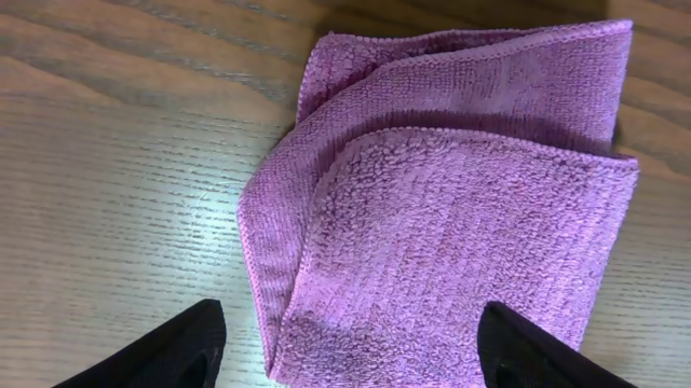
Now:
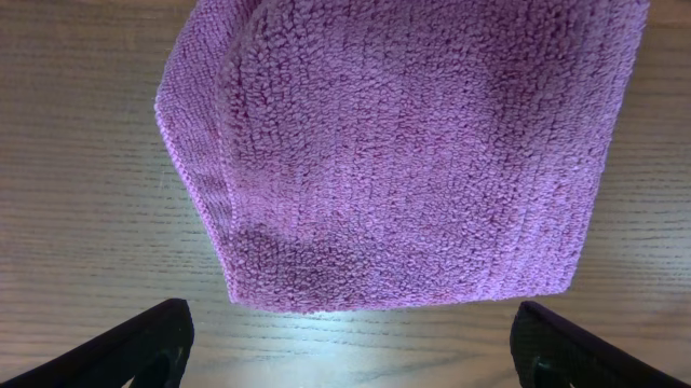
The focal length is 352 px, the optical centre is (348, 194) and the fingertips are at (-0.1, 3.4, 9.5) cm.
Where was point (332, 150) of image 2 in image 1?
[385, 257]
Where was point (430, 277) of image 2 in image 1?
[450, 367]
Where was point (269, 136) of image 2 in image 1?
[346, 253]
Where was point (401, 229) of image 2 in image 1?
[429, 322]
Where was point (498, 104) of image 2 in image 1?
[524, 234]
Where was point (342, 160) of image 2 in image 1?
[391, 264]
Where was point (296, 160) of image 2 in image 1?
[361, 269]
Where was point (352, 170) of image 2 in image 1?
[397, 273]
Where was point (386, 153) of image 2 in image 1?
[427, 261]
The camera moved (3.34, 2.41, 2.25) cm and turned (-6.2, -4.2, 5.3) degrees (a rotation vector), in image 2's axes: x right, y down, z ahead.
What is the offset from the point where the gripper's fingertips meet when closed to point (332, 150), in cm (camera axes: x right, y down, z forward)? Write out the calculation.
Same point in image 1: (385, 257)
Lens distortion: small
Corrected for the turn = (385, 257) rotated by (6.2, 4.2, -5.3) degrees = (415, 214)
Shift in x = 415 − 332 = 83 px
Pixels from centre = 415 − 348 = 67 px
Depth = (focal length × move right − pixels from centre × move ahead) ÷ shift = (352 × 3.34 − 67 × 2.25) ÷ 83 = (1175.68 − 150.75) ÷ 83 = 1024.93 ÷ 83 = 12.3 cm
Right of the camera = (x − centre x) × depth ÷ focal length = (332 − 348) × 12.3 ÷ 352 = -0.6 cm
Down from the camera = (y − centre y) × depth ÷ focal length = (150 − 194) × 12.3 ÷ 352 = -1.5 cm
Offset = (right, down, depth) − fingertips = (-0.6, -1.5, 12.3) − (-0.1, 3.4, 9.5) = (-0.5, -4.9, 2.8) cm
Is that point where the fingertips would close? no
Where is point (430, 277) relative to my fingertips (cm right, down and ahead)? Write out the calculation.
Same point in image 1: (450, 367)
Lens distortion: small
Corrected for the turn = (450, 367) rotated by (6.2, 4.2, -5.3) degrees = (487, 315)
Shift in x = 487 − 430 = 57 px
Pixels from centre = 487 − 348 = 139 px
Depth = (focal length × move right − pixels from centre × move ahead) ÷ shift = (352 × 3.34 − 139 × 2.25) ÷ 57 = (1175.68 − 312.75) ÷ 57 = 862.93 ÷ 57 = 15.1 cm
Right of the camera = (x − centre x) × depth ÷ focal length = (430 − 348) × 15.1 ÷ 352 = 3.5 cm
Down from the camera = (y − centre y) × depth ÷ focal length = (277 − 194) × 15.1 ÷ 352 = 3.6 cm
Offset = (right, down, depth) − fingertips = (3.5, 3.6, 15.1) − (-0.1, 3.4, 9.5) = (3.6, 0.2, 5.6) cm
Is that point where the fingertips would close? no
